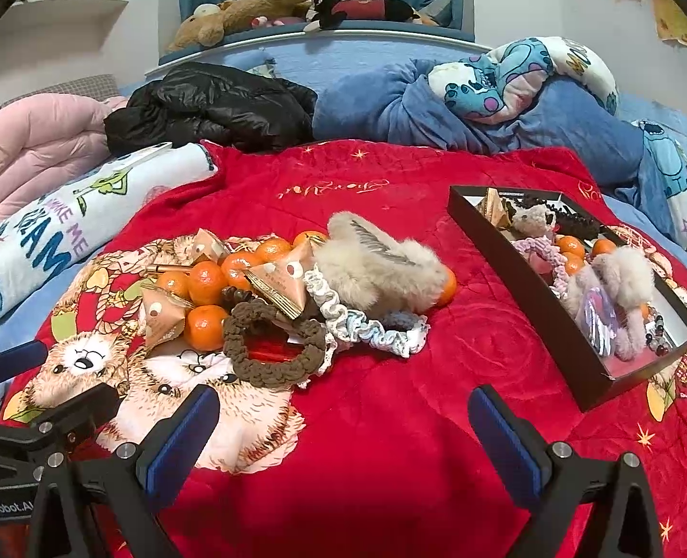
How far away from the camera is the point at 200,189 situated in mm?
468

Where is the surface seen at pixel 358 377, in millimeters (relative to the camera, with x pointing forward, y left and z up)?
(183, -10, -63)

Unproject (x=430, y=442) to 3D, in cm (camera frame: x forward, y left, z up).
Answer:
(13.9, -4.8, -8.9)

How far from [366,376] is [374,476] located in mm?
67

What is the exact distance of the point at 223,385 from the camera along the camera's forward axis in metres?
0.178

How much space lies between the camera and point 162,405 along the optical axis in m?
0.159

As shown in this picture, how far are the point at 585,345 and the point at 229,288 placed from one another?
10.04 inches

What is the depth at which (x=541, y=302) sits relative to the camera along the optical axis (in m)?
0.196

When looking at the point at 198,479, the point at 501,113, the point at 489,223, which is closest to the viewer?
the point at 198,479

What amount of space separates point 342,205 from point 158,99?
0.674 metres

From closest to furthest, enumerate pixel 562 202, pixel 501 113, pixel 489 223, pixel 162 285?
pixel 162 285, pixel 489 223, pixel 562 202, pixel 501 113

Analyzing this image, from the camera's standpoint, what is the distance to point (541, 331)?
0.642 ft

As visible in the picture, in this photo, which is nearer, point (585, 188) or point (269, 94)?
point (585, 188)

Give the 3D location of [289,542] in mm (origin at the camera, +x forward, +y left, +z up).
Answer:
(97, 26, -124)

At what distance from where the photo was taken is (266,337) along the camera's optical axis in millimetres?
203

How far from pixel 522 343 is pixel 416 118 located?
633mm

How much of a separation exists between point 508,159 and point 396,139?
28.7 centimetres

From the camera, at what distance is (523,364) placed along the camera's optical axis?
174 millimetres

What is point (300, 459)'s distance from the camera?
137 mm

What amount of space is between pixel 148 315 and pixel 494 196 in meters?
0.356

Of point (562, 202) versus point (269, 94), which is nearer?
point (562, 202)

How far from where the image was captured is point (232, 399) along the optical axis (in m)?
0.168

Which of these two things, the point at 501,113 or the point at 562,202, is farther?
the point at 501,113
